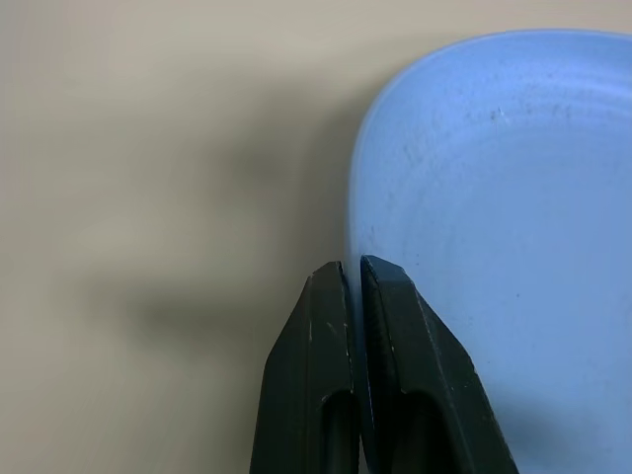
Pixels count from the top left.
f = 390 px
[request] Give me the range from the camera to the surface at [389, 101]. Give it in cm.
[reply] 12.1 cm
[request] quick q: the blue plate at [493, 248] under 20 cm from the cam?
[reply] yes
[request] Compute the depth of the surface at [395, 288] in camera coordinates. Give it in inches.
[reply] 3.1 in
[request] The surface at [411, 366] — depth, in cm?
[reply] 6.3 cm
